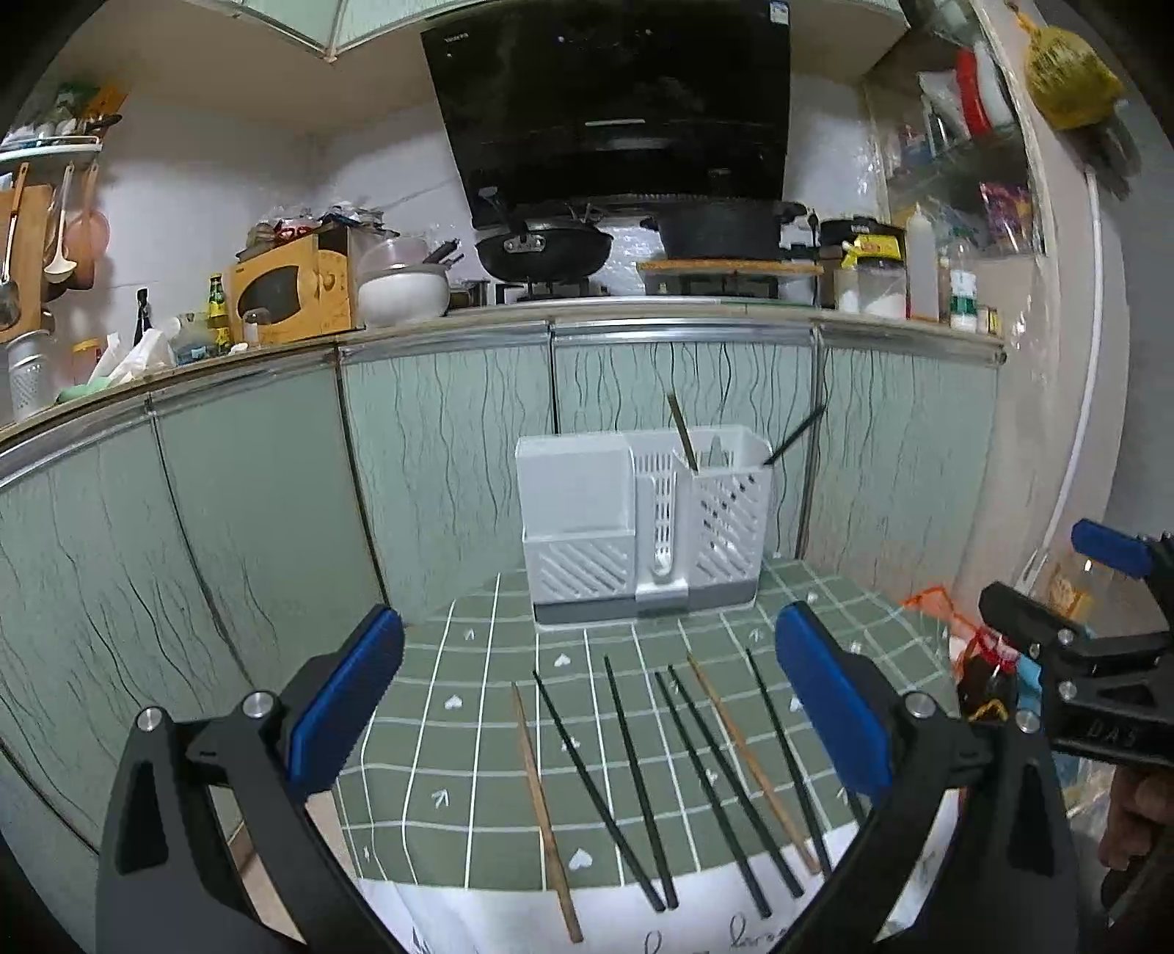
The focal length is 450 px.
In camera coordinates, the white utensil holder located at (625, 531) has a depth of 0.414 m.
Measured across, the white utensil holder located at (625, 531) comes to 0.239 m.
The camera's distance to the brown chopstick located at (556, 869) comes out to 0.207 m.
